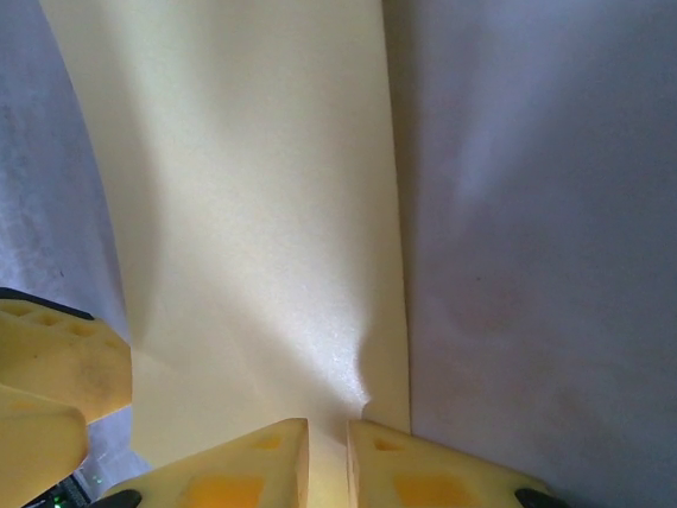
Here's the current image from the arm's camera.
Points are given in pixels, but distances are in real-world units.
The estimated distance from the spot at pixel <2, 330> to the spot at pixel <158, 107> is 10.3 cm.
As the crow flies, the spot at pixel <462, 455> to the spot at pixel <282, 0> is 7.6 cm.
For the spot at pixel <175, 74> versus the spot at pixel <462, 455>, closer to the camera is the spot at pixel <462, 455>.
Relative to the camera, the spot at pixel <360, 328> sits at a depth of 8.0 cm.
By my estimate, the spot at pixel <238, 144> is 8.9 cm from the camera.
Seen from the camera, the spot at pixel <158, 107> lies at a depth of 10.4 cm.
